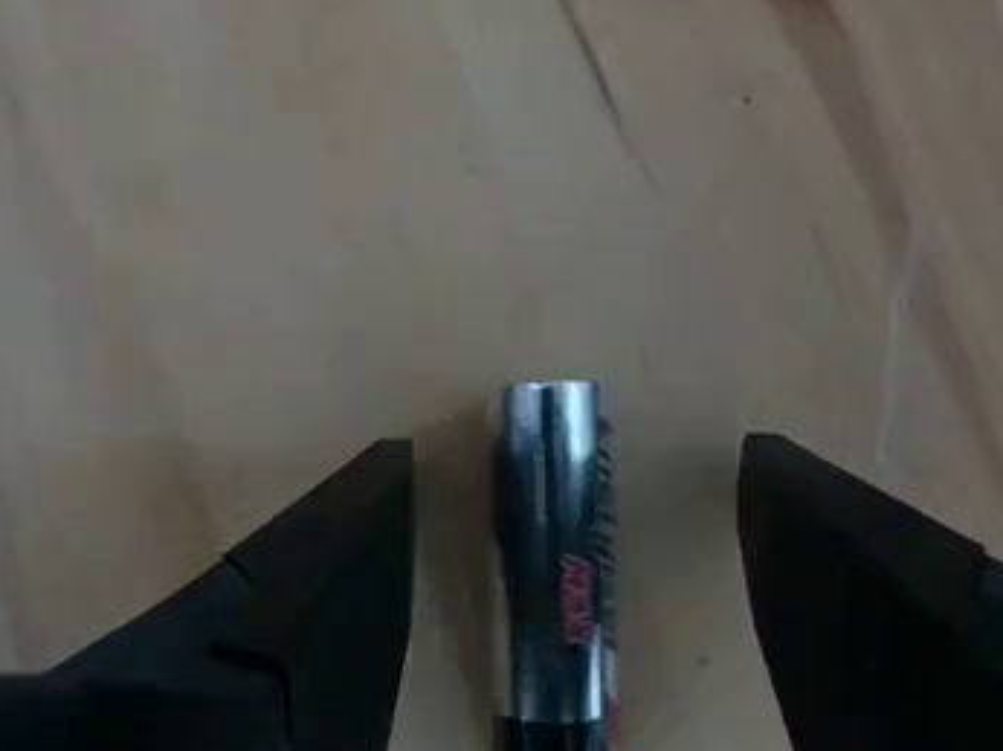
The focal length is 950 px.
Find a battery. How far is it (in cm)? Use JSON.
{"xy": [552, 468], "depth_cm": 10.5}
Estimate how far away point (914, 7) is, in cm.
11.8
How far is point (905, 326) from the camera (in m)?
0.115
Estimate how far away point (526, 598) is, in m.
0.105
